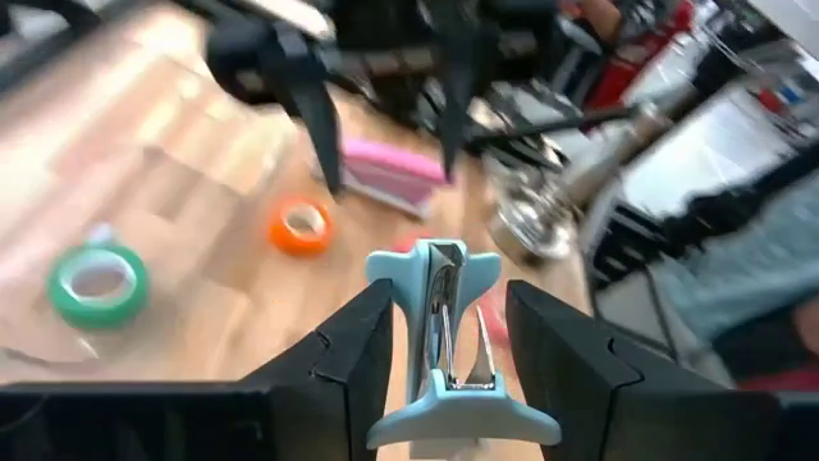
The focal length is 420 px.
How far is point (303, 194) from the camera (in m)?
0.49
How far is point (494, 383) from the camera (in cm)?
7.9
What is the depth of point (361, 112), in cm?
63.3
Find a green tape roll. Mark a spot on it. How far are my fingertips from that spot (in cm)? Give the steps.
Where the fingertips would meet: pixel (450, 306), depth: about 11.0 cm
Green tape roll: pixel (97, 279), depth: about 31.6 cm
Forward = object depth - fingertip depth = 31.6 - 11.0 = 20.6 cm
Right of the fingertips: about -25.3 cm
Down from the fingertips: about 1.6 cm
Straight-line distance = sqrt(forward^2 + right^2 + down^2) = sqrt(20.6^2 + (-25.3)^2 + 1.6^2) = 32.7 cm
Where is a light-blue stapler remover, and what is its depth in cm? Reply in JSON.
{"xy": [456, 414], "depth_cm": 7.4}
